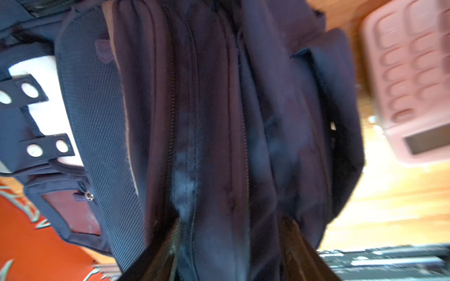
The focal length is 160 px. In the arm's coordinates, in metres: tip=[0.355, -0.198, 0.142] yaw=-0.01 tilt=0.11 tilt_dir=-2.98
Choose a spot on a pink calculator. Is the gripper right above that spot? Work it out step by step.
Pink calculator: pixel (414, 85)
Spot straight below the gripper: (236, 129)
Offset right in the image ≈ 0.161 m
Offset up in the image ≈ 0.062 m
Image right, in the arm's axes = (cos(yaw), sin(yaw)) = (cos(-0.01), sin(-0.01)) = (1.000, -0.010)
Image up, in the arm's axes = (-sin(yaw), cos(yaw)) = (0.010, 1.000)
Move = offset right × image right + offset up × image up = 0.161 × (1.000, -0.010) + 0.062 × (0.010, 1.000) = (0.162, 0.060) m
Target = tip + move = (0.355, -0.198) + (0.162, 0.060) = (0.517, -0.138) m
Length of the move = √(0.162² + 0.060²) = 0.173 m
Lined up (within 0.02 m)? 0.173 ≥ 0.02, so no
